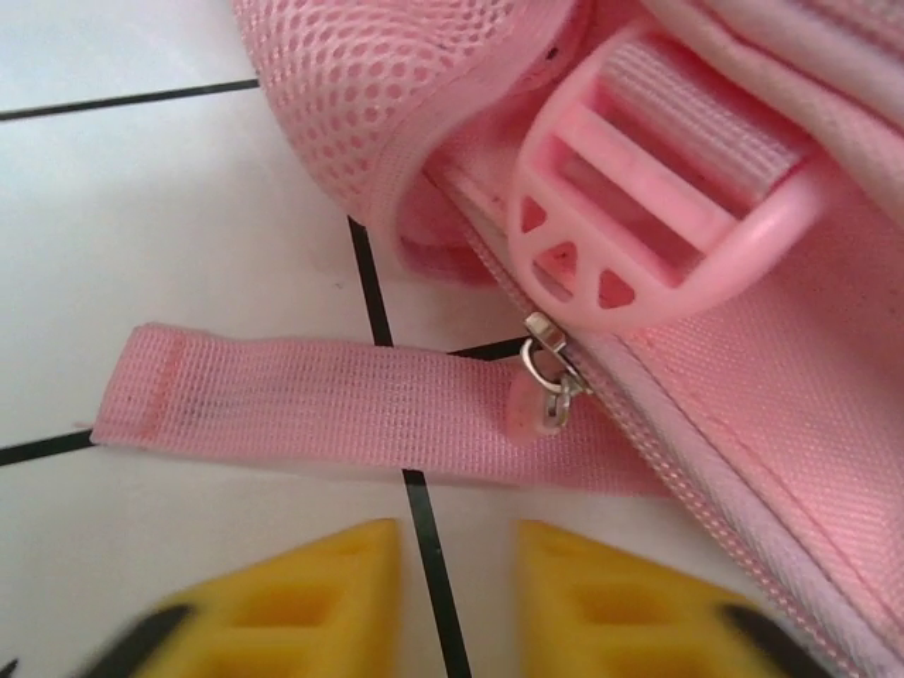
If the gripper moves 6 cm in the direction it points, is it still short of the loose pink strap located at column 311, row 396, or not? (Y/N)
N.
am I lined up on the loose pink strap located at column 311, row 396 to within 2 cm
(Y/N)
N.
Which way in the onboard image, up or down, gets the tool pointing at the pink buckle located at column 664, row 212?
Go up.
Report the backpack located at column 791, row 452's offset above or below the gripper's aim line in the gripper's frame.
Estimate: 3.2 cm up.
Is the target, the pink buckle located at column 664, row 212, left or right of where the fingers are?
Easy: right.
